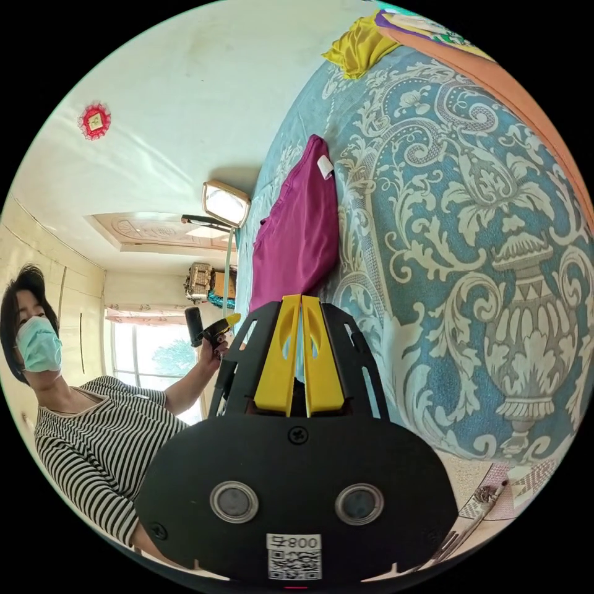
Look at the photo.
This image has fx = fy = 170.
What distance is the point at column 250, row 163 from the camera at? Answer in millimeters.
788 mm
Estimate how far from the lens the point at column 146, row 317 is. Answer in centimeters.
245.9 cm
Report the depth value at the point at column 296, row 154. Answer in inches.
15.1 in
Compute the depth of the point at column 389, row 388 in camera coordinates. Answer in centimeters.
11.8 cm
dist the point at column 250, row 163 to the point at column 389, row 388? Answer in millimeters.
1142 mm
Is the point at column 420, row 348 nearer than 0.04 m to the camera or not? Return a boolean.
false
